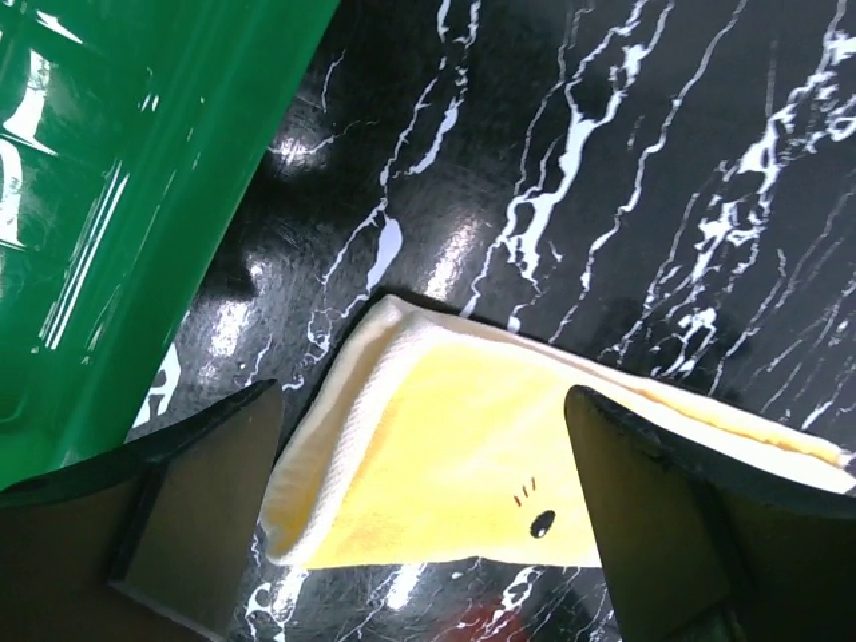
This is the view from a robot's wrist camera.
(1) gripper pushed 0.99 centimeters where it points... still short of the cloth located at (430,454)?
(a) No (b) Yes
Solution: b
